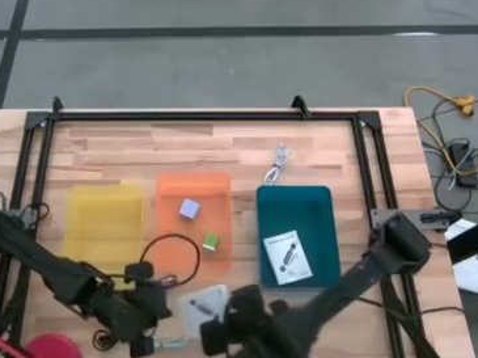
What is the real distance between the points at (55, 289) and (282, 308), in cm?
42.6
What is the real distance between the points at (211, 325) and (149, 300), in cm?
12.1
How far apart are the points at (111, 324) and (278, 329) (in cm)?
26.5
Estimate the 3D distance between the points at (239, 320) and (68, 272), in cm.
31.6
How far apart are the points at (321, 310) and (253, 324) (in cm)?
15.2
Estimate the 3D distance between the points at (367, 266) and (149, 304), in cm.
38.0
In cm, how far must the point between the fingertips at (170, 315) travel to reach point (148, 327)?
7.7
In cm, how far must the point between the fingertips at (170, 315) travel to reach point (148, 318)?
8.5
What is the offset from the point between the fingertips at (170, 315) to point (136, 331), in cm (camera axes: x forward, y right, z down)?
-8.2, -6.1, 0.2
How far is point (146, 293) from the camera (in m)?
0.779
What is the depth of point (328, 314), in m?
0.625
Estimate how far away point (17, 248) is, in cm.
67.0
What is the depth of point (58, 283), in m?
0.697
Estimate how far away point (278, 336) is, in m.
0.628
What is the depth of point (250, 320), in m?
0.749
